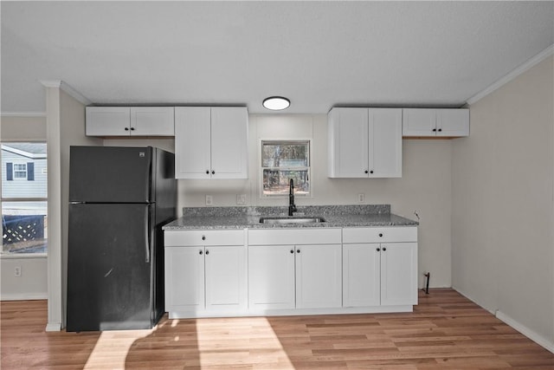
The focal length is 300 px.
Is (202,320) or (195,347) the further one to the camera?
(202,320)

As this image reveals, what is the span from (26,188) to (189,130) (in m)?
2.19

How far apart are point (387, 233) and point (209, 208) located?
1995 mm

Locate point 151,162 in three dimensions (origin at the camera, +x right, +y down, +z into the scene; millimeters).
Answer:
(-1124, -202, 2660)

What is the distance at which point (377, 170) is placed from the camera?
3.26 meters

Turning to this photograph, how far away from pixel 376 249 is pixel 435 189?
133cm

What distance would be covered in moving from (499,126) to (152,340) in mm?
3666

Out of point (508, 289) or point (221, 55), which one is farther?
point (508, 289)

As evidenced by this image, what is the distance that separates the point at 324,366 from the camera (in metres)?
2.13

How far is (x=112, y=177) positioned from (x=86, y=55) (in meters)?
0.97

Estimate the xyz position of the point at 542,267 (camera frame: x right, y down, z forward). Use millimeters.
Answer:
(2081, 645, 2322)

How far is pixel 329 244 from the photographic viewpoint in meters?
2.90

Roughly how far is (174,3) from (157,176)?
1.56 metres

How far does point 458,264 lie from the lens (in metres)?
3.48

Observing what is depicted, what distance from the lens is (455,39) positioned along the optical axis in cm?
204

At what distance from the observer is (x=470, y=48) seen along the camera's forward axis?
7.07 ft

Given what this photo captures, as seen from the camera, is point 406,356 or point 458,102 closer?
point 406,356

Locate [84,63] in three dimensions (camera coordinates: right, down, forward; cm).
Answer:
(-150, -95, 231)

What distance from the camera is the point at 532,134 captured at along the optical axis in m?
2.42

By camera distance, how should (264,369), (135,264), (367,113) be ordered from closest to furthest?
(264,369) < (135,264) < (367,113)

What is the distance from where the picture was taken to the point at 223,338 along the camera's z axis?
252cm

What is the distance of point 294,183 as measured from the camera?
11.9 feet

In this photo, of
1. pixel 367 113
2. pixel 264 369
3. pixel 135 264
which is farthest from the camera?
pixel 367 113
